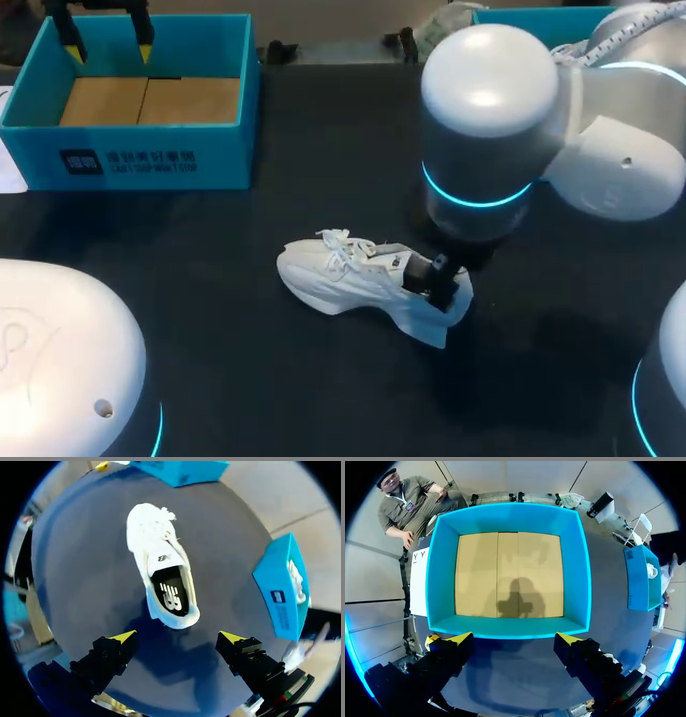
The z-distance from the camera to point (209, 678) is 274 mm.
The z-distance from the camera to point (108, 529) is 225 mm.
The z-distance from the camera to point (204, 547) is 281 mm.
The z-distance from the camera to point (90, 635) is 207 mm.
